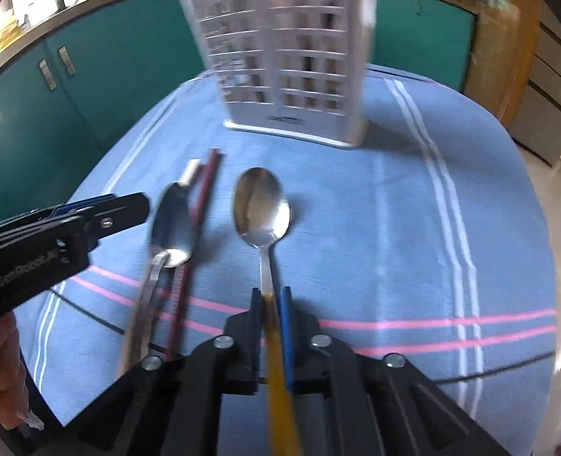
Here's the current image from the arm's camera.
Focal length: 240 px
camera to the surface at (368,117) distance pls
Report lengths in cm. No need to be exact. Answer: 22 cm
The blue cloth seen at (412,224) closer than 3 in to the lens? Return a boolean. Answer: false
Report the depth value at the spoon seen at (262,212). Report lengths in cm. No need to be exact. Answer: 15 cm
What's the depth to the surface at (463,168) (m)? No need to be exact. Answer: 0.17 m
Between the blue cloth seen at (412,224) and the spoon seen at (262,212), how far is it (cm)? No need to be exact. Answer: 10 cm
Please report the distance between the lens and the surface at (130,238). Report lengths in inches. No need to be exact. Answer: 6 in
